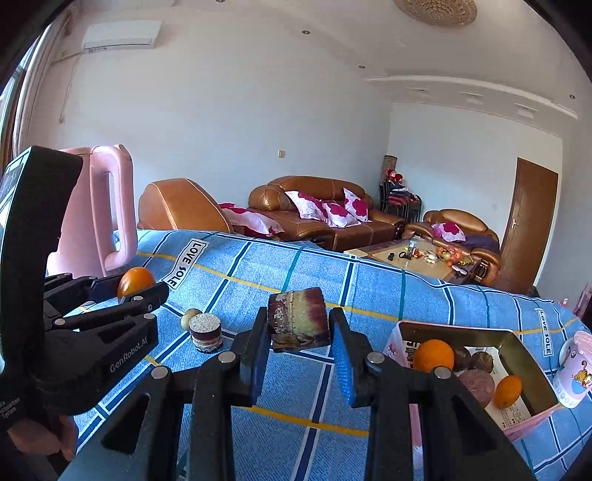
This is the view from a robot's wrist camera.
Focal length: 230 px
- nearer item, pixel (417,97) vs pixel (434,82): pixel (434,82)
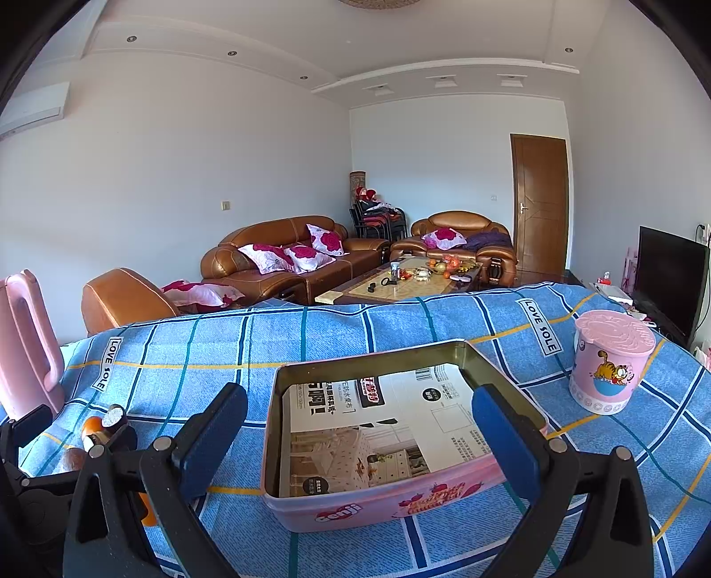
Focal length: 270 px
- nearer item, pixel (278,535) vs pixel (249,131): pixel (278,535)
